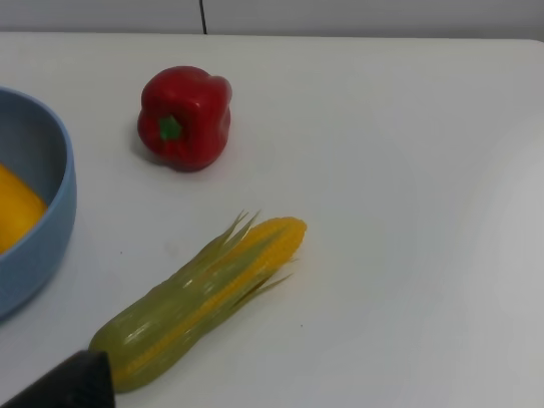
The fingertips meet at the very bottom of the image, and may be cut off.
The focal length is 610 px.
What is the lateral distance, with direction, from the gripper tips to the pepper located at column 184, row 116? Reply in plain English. For the fingers to line up with the pepper located at column 184, row 116, the hand should shift 4.0 in left.
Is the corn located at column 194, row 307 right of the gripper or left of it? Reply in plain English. To line up with the corn located at column 194, row 307, the gripper must shift left.
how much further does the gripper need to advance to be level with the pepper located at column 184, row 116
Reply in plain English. Moving straight along its axis, the tool tip reaches the level of the pepper located at column 184, row 116 after 15.9 in.
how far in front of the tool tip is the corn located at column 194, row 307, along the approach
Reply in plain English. Depth-wise, along the approach, the corn located at column 194, row 307 lies in front of the fingers by 10.4 in.
